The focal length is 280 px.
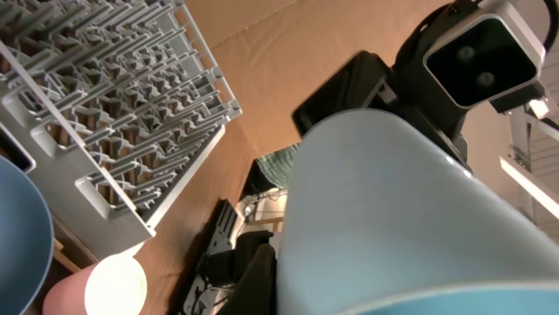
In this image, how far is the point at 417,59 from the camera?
0.18 m

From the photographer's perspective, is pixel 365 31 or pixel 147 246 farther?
pixel 365 31

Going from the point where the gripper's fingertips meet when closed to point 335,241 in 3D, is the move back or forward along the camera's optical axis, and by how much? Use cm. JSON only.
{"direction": "back", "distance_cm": 3.6}

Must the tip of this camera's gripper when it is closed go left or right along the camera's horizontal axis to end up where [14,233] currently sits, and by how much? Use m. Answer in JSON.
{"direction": "left", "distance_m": 0.282}

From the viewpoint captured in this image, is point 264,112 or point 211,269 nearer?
point 211,269

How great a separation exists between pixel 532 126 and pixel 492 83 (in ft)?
13.96

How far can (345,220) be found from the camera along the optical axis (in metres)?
0.06

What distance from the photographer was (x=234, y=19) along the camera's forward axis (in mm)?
834

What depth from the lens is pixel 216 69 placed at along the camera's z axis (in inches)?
28.98

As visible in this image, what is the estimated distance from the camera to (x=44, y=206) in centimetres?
30.5

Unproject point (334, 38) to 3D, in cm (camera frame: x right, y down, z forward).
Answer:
(15.4, -35.2, 83.1)

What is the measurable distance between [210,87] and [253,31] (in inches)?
9.27

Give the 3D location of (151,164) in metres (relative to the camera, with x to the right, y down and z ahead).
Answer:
(-0.241, 0.013, 0.523)

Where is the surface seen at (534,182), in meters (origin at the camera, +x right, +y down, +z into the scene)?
(3.058, 0.294, 3.389)

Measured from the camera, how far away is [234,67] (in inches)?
35.54

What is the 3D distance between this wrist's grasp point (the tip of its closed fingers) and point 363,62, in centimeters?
12.2

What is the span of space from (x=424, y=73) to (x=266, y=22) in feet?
2.45

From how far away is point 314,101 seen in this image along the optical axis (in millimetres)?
188

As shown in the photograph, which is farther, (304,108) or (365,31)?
(365,31)

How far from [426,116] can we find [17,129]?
1.330 feet

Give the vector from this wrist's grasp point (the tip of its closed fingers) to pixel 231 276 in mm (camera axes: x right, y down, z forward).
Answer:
(-90, 180, 414)

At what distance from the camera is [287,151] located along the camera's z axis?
115.1cm

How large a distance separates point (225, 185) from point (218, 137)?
130 mm

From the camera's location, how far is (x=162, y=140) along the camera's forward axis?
0.57m

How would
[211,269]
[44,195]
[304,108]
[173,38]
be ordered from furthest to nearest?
[173,38] → [211,269] → [44,195] → [304,108]

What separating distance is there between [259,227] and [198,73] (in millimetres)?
1995

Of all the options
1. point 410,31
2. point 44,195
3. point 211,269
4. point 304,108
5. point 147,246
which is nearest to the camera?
point 304,108
